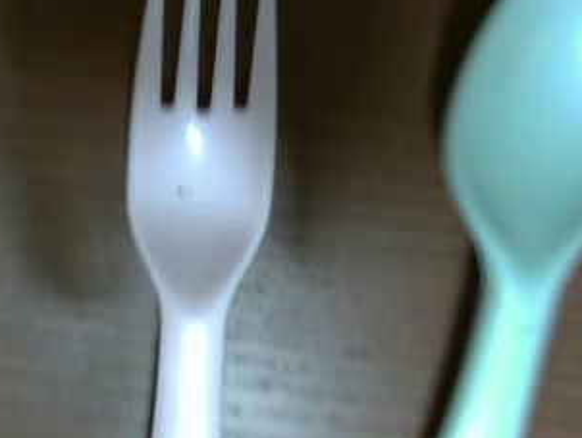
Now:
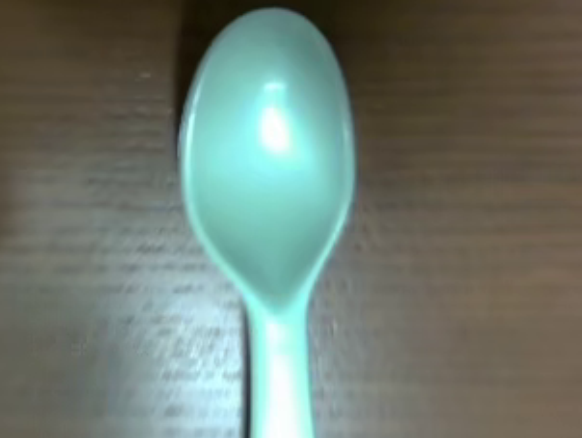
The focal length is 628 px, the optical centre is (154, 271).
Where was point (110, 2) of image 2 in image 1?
out of view
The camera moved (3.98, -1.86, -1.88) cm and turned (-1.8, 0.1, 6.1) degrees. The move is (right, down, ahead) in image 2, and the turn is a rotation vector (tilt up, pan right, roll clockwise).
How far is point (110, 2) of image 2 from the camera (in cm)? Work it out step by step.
Same point in image 1: out of view, so can't triangulate
Estimated depth ~ 10.8 cm
